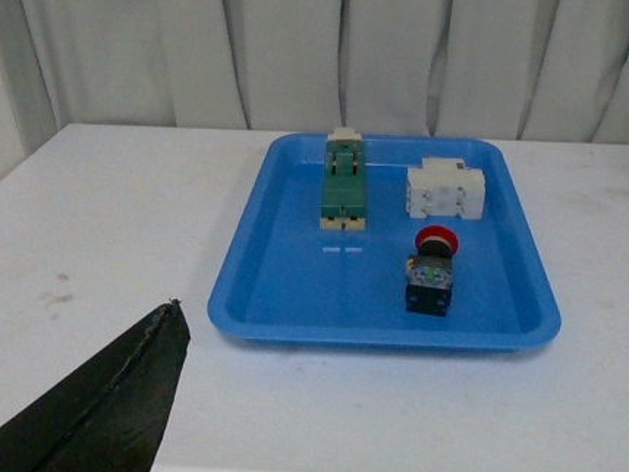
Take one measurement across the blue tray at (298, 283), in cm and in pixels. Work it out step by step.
Actual size ≈ 25.5 cm
Edge pixels: (235, 237), (534, 246)
Size in pixels = √((534 - 235)² + (246 - 237)²) = 299 px
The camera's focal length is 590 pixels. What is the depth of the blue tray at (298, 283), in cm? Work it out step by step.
Distance = focal length · actual size / size in pixels = 590 · 25.5 / 299 = 50.3 cm
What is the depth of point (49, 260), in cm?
52.8
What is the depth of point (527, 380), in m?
0.418
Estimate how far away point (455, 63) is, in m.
0.678
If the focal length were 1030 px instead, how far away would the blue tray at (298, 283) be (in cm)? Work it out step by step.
Distance = focal length · actual size / size in pixels = 1030 · 25.5 / 299 = 87.8 cm
